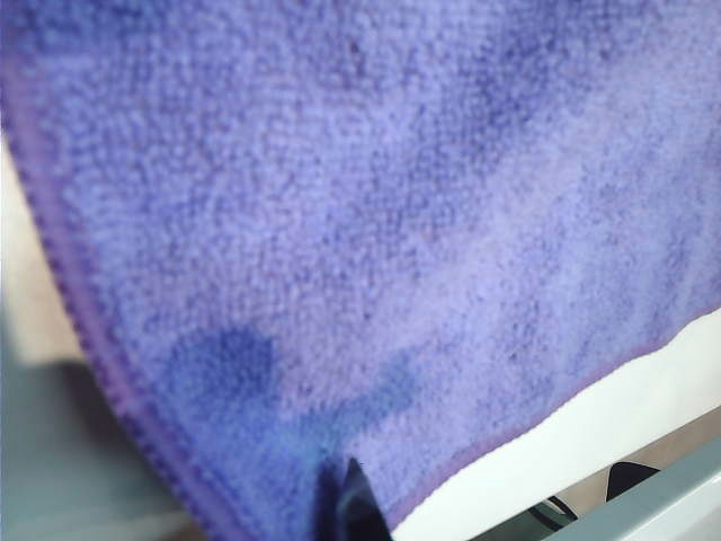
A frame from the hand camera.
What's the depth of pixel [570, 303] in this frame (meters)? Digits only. 0.133
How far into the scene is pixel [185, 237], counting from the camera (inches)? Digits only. 2.7
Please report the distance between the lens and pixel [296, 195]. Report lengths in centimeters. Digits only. 7.7
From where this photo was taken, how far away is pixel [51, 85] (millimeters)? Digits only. 57
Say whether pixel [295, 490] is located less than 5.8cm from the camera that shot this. no
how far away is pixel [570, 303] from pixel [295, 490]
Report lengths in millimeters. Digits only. 82
